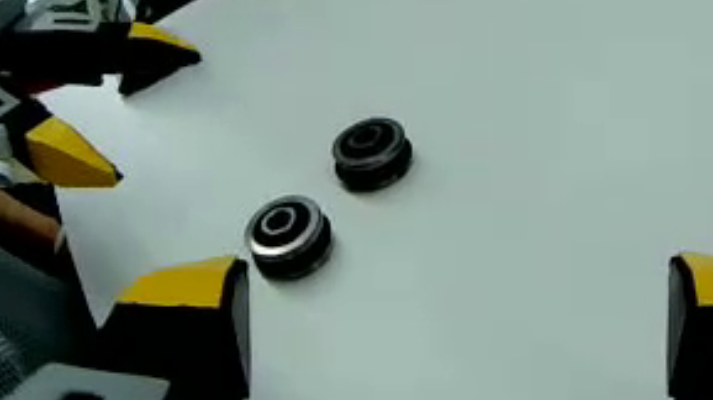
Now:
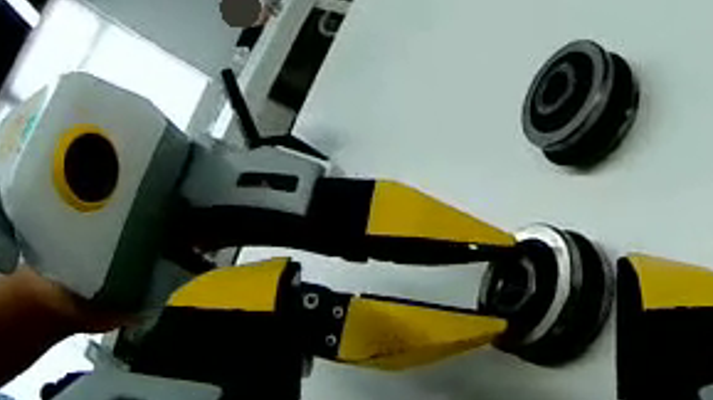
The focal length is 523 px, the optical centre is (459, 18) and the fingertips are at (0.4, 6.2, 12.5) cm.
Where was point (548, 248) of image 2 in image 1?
[309, 215]
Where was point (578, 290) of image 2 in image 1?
[308, 243]
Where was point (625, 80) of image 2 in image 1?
[404, 158]
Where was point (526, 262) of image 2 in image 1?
[292, 213]
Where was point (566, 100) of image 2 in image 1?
[366, 146]
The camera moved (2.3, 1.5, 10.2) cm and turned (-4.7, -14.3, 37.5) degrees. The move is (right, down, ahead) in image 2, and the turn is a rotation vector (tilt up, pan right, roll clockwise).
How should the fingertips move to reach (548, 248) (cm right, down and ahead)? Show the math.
Match in image 1: (309, 215)
Lens distortion: too large to triangulate
Depth by eye ~ 14.0 cm
Right of the camera ~ 2.6 cm
Down from the camera ~ 6.7 cm
From the fingertips = (right, down, depth) - fingertips = (2.6, 6.7, 14.0) - (0.4, 6.2, 12.5) = (2.2, 0.5, 1.5) cm
Between the fingers? maybe
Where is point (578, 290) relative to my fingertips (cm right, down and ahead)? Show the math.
Match in image 1: (308, 243)
Lens distortion: too large to triangulate
Depth by eye ~ 12.6 cm
Right of the camera ~ 3.2 cm
Down from the camera ~ 7.4 cm
From the fingertips = (right, down, depth) - fingertips = (3.2, 7.4, 12.6) - (0.4, 6.2, 12.5) = (2.8, 1.2, 0.1) cm
Between the fingers? maybe
